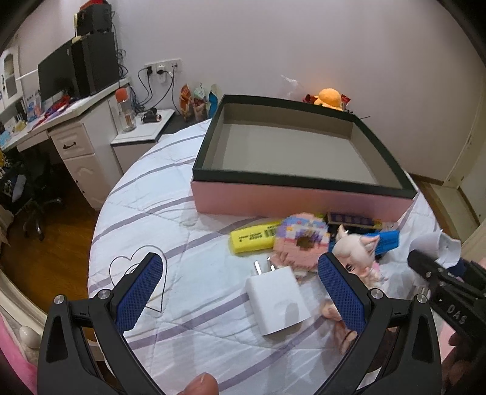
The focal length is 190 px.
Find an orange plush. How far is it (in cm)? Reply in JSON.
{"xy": [328, 97], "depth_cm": 87.2}
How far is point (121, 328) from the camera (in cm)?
5.4
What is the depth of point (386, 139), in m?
1.196
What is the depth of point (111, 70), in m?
0.708
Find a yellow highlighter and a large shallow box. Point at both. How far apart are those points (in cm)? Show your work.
Yellow highlighter: pixel (255, 238), depth ≈ 17.5 cm
Large shallow box: pixel (279, 158), depth ≈ 27.7 cm
Gap across the image ≈ 11.0 cm
Depth gap = 27.7 − 17.5 = 10.2 cm
Straight-line distance = √(gap across the image² + depth gap²) = √(11.0² + 10.2²) = 15.0 cm
